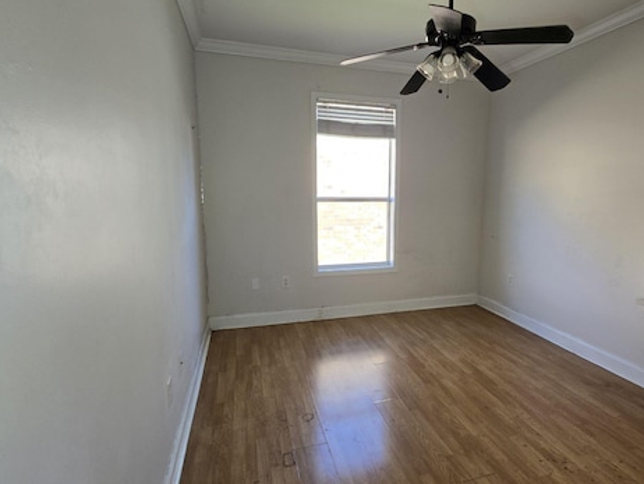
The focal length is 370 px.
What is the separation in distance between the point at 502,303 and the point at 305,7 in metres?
3.39

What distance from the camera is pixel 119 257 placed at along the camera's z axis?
1255mm

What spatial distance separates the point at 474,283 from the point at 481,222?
2.45 feet

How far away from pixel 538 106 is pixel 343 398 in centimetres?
309

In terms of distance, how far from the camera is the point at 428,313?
158 inches

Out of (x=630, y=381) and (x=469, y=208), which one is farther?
(x=469, y=208)

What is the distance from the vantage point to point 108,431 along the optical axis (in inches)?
43.7

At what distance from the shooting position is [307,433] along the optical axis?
2.15 metres

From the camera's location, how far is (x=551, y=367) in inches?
108

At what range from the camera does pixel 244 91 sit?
3.50m

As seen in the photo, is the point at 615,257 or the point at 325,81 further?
the point at 325,81

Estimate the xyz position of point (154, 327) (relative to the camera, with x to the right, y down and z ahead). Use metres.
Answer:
(-0.69, 0.36, 1.65)

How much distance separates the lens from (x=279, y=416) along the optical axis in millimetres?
2323

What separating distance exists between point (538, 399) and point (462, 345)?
895 millimetres

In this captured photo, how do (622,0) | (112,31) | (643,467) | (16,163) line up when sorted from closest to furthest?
(16,163) → (112,31) → (643,467) → (622,0)

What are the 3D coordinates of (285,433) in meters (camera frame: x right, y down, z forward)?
(-0.19, 1.09, 2.17)

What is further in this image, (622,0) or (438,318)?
(438,318)

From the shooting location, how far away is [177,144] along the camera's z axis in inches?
95.4

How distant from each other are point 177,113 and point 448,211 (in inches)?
114

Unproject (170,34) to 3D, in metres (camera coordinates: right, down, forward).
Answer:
(-0.87, -1.23, 2.29)

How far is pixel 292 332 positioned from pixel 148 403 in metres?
2.14

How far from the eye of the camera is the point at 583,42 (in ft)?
8.94

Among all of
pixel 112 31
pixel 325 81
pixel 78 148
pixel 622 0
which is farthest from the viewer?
pixel 325 81
